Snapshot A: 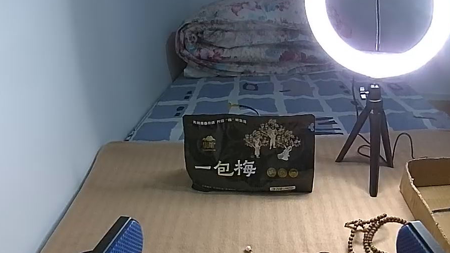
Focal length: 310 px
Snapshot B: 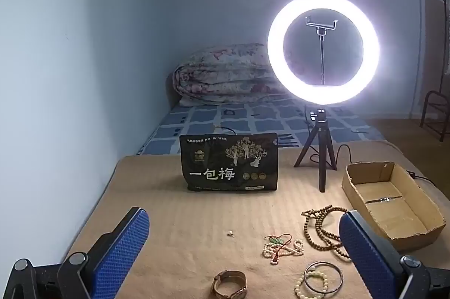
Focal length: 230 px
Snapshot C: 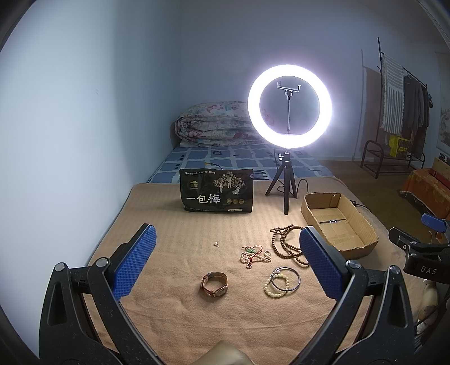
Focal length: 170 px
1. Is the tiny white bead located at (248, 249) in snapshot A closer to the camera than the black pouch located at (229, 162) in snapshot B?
yes
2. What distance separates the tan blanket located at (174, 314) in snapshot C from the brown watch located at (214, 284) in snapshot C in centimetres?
11.4 centimetres
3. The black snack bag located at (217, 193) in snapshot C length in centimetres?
23.5 centimetres
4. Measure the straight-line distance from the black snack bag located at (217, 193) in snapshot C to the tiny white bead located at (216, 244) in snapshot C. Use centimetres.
17.1 centimetres
